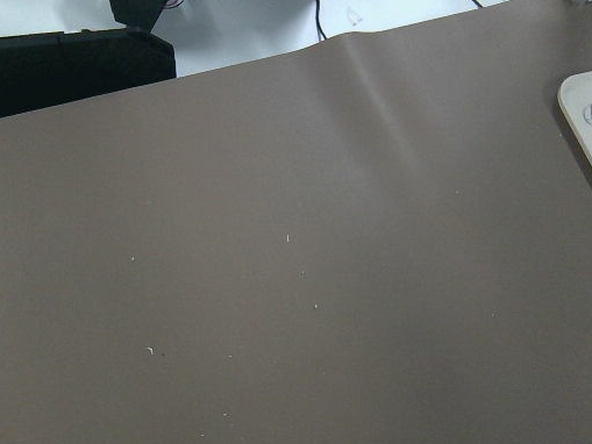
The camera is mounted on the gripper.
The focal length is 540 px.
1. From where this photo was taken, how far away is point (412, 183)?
Somewhere near 0.561 metres.
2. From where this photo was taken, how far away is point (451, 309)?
Somewhere near 0.521 metres.
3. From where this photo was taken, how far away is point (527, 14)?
Somewhere near 0.666 metres.
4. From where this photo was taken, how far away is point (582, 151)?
Somewhere near 0.612 metres.
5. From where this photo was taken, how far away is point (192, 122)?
Somewhere near 0.539 metres.
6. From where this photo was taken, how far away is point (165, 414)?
Somewhere near 0.443 metres.
